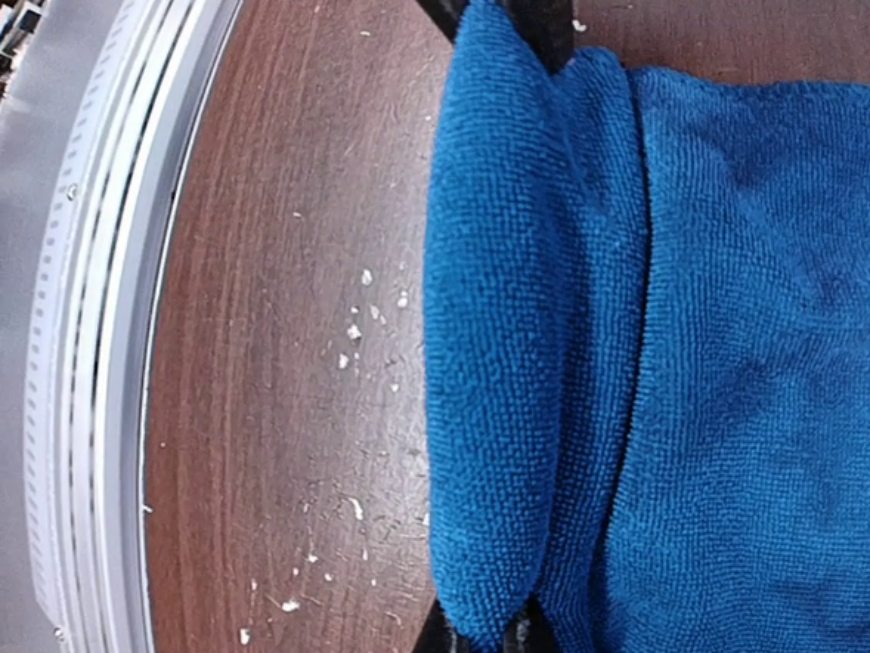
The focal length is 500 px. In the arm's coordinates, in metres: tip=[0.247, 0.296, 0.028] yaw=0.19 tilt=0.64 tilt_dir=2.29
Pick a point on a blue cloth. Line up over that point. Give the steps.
Blue cloth: at (684, 293)
Where the gripper would land: (516, 574)
Error right in the picture ~ 0.039 m
Error up in the picture ~ 0.061 m
Picture right, in the arm's axes = (cos(yaw), sin(yaw)) = (cos(0.19), sin(0.19)) = (0.982, 0.189)
Picture up, in the arm's axes = (-sin(yaw), cos(yaw)) = (-0.189, 0.982)
Move = error right * picture right + error up * picture up = 0.039 * (0.982, 0.189) + 0.061 * (-0.189, 0.982) = (0.027, 0.067) m
Goal = tip + move = (0.247, 0.296) + (0.027, 0.067) = (0.274, 0.363) m
Length of the move = sqrt(0.027**2 + 0.067**2) = 0.072 m
Already lined up (within 0.02 m)? 0.072 >= 0.02, so no
